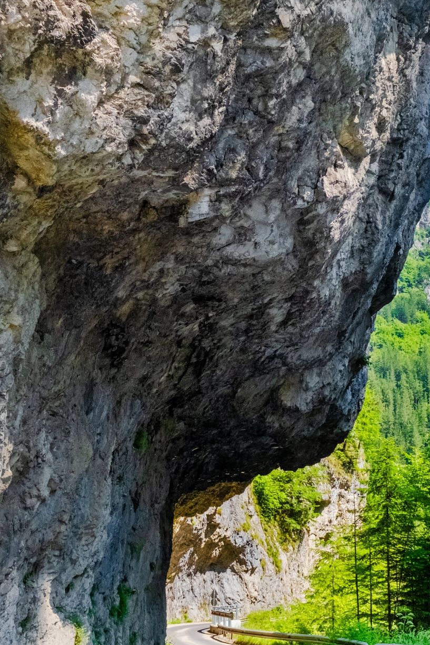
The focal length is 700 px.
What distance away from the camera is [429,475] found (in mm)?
18923

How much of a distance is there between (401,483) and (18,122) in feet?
52.8

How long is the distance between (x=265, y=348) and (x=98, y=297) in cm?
458

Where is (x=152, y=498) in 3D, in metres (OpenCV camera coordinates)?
(-1.18, 3.37, 13.76)

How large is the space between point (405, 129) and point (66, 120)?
7.01 m

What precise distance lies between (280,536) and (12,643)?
3513 centimetres

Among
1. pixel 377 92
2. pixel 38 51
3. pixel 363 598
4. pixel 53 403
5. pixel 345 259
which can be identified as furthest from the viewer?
pixel 363 598

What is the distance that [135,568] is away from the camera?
497 inches

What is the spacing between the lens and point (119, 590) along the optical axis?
453 inches

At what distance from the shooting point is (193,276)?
29.4ft

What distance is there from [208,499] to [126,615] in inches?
405

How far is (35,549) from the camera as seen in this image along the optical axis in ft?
25.2

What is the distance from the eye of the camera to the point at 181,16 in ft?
18.9

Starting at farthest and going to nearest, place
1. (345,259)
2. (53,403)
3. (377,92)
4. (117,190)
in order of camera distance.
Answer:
(345,259)
(377,92)
(53,403)
(117,190)

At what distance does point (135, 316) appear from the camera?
898 cm

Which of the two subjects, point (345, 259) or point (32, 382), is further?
point (345, 259)

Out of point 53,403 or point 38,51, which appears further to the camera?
point 53,403

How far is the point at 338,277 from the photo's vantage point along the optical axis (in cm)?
1086

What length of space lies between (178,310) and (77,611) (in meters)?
3.92

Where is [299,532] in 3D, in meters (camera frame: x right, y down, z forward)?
(4.92, 12.13, 41.08)

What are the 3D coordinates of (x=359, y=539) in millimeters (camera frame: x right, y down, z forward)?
(4015, 5991, 19508)

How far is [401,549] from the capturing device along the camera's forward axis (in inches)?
723

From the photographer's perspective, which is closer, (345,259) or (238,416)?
(345,259)
